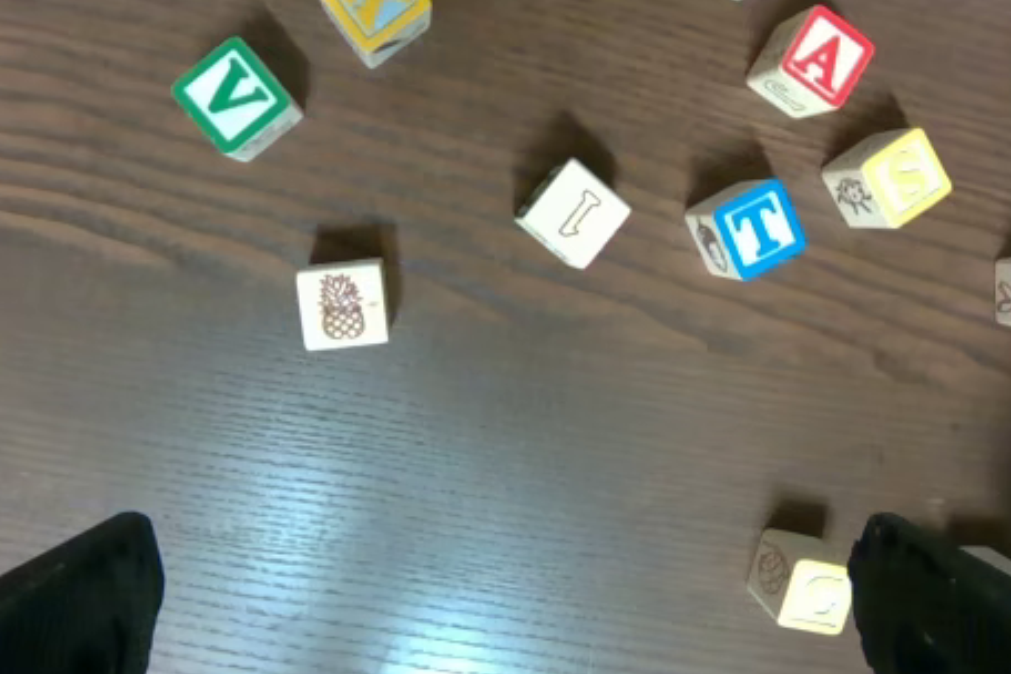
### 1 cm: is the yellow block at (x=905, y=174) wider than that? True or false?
True

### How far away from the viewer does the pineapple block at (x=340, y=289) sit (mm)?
The depth is 261 mm.

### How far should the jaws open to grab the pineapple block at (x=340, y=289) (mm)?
31 mm, roughly.

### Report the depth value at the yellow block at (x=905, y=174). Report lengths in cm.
28 cm, roughly.

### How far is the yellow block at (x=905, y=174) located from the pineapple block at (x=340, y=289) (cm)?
That's roughly 22 cm.

